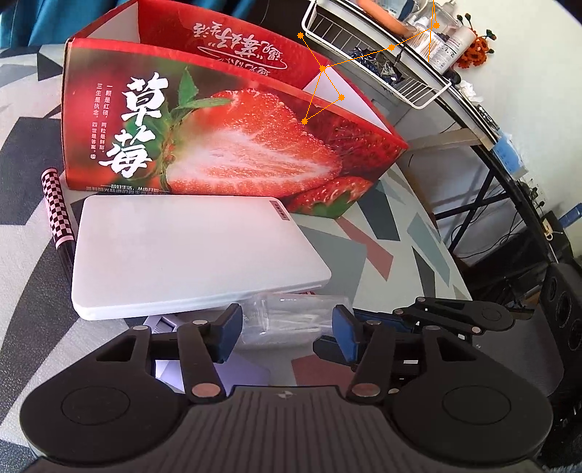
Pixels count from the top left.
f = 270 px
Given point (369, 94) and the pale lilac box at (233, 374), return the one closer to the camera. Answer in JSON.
{"value": "pale lilac box at (233, 374)"}
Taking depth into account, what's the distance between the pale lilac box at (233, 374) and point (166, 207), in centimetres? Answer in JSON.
{"value_cm": 12.9}
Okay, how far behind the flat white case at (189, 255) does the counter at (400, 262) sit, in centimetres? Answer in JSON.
{"value_cm": 18.9}
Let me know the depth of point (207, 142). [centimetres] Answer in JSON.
{"value_cm": 18.2}
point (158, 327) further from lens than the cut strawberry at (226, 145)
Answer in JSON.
{"value": false}
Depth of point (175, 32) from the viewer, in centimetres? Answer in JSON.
{"value_cm": 24.5}
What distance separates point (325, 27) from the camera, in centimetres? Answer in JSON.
{"value_cm": 53.7}
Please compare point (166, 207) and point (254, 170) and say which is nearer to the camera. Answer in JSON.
{"value": "point (166, 207)"}
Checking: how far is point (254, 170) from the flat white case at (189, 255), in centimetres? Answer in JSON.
{"value_cm": 9.5}
